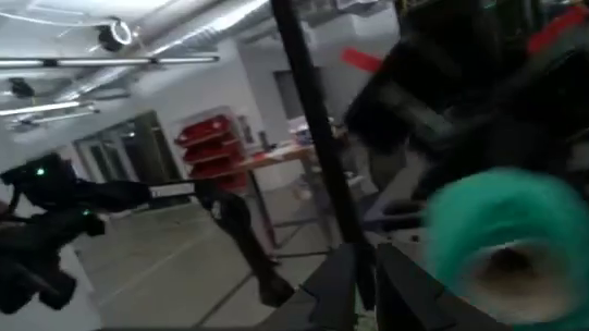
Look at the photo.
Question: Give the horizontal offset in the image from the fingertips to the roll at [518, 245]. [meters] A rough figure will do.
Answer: right: 0.05

